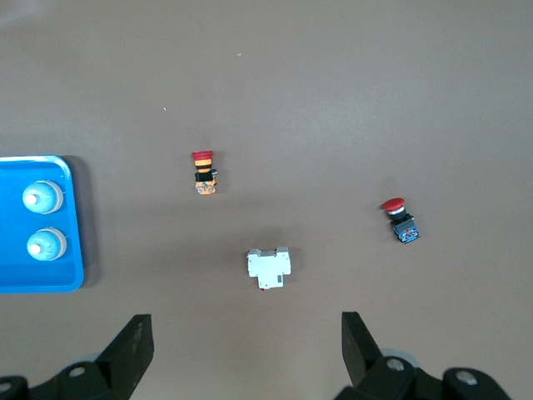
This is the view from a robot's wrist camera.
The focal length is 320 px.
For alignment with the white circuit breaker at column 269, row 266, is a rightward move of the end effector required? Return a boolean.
true
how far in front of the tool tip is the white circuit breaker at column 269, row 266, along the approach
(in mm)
In the gripper's forward direction, the gap from the tips to the white circuit breaker at column 269, row 266 measures 415 millimeters.
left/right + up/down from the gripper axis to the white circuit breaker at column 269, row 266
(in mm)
To center the white circuit breaker at column 269, row 266 on the tool axis, the gripper moves 17 millimeters to the right and 107 millimeters down.
